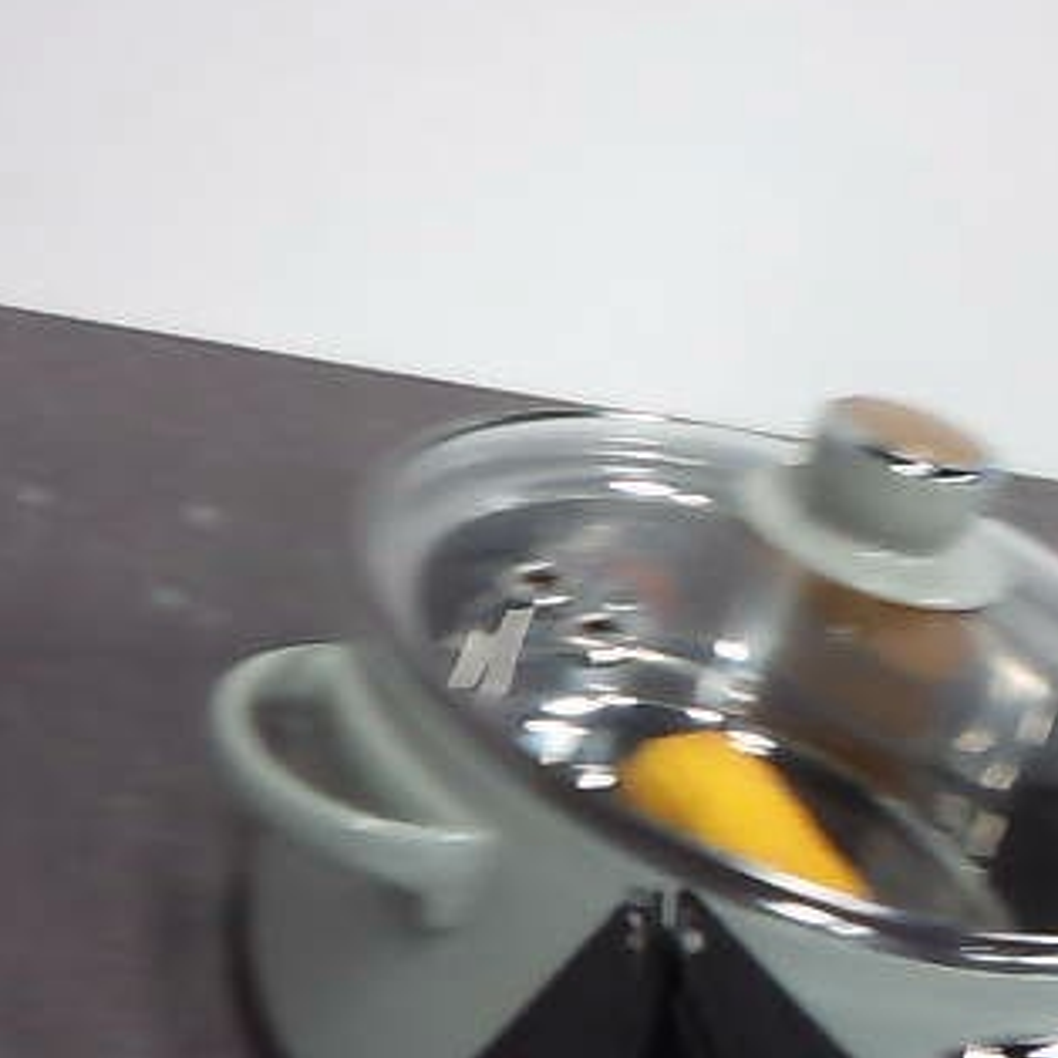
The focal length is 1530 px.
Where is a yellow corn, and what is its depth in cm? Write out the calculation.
Pixel: (739, 810)
Edges: (634, 754), (836, 847)
Span in the image = sqrt((836 - 634)^2 + (847 - 754)^2) = 222 px
Actual span ≈ 6.1 cm
Distance = focal length * actual span / span in the image = 1530 * 6.1 / 222 = 42.0 cm
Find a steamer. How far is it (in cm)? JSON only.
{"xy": [402, 931], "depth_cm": 31.5}
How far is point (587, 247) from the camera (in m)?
0.843
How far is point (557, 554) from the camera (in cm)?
44.1
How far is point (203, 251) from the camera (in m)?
0.778
